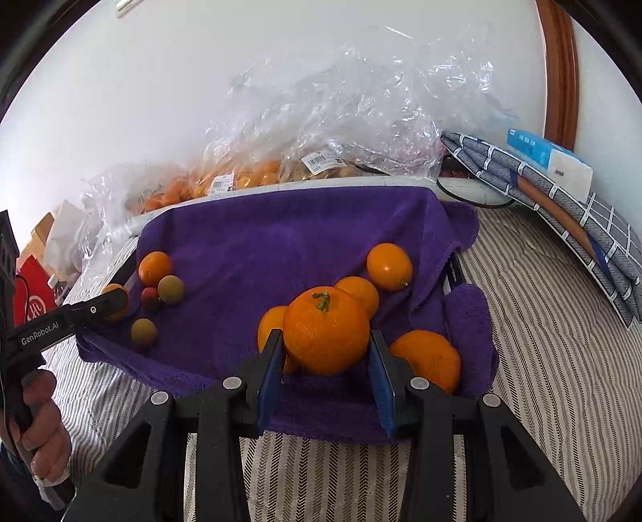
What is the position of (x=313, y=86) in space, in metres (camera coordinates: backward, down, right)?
(-0.295, -0.282, -0.019)

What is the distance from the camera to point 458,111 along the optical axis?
18.8 cm

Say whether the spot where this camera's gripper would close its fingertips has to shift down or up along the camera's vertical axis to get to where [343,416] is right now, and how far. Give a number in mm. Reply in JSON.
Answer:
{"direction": "down", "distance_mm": 24}

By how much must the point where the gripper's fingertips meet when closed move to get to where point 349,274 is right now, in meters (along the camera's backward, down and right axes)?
(-0.056, -0.036, 0.016)

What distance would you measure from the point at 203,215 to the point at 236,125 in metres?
0.190

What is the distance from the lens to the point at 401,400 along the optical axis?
71 mm

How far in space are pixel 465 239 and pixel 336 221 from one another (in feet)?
0.411

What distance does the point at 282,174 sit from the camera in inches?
12.57

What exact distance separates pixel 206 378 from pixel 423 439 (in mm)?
107

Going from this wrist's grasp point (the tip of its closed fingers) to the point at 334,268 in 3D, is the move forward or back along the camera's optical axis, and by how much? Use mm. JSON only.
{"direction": "forward", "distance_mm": 65}

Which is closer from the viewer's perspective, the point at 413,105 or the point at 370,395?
the point at 370,395

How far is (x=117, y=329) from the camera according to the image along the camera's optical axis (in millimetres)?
182

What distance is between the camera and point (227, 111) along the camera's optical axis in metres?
0.330

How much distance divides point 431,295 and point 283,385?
111 mm

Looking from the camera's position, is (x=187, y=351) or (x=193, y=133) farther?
(x=193, y=133)

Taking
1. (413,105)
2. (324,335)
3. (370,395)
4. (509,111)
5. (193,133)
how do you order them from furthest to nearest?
(193,133)
(413,105)
(509,111)
(370,395)
(324,335)

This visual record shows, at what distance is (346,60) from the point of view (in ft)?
0.832

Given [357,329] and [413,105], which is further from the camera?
[413,105]

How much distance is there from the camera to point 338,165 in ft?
1.008

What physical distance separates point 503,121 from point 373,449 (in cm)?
29.2

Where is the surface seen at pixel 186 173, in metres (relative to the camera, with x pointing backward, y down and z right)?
(-0.400, -0.195, -0.272)

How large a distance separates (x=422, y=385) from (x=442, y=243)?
0.390 feet

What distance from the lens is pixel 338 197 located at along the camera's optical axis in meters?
0.239

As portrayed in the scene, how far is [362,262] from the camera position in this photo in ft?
0.628

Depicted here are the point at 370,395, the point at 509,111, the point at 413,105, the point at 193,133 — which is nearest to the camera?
the point at 370,395

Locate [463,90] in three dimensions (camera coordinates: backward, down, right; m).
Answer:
(-0.156, -0.171, 0.128)

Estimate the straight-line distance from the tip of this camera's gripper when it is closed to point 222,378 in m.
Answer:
0.078
